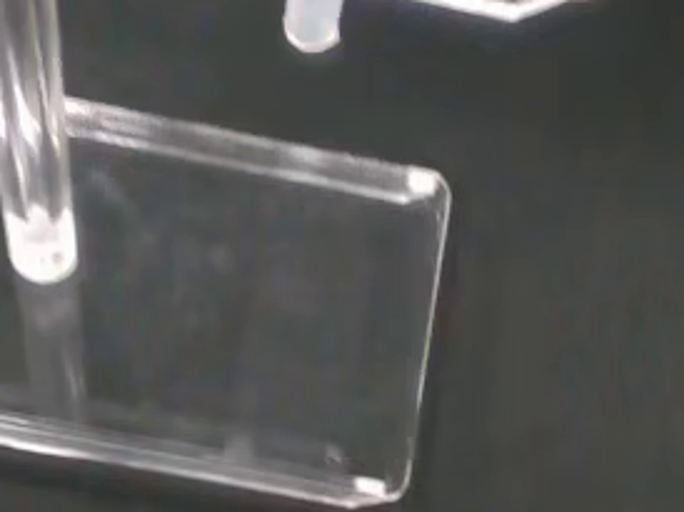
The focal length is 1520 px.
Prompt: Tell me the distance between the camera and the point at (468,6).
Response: ~22.1 cm

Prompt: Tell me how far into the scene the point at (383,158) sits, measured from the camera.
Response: ~42.0 cm

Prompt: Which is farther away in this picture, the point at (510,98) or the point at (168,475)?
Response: the point at (510,98)

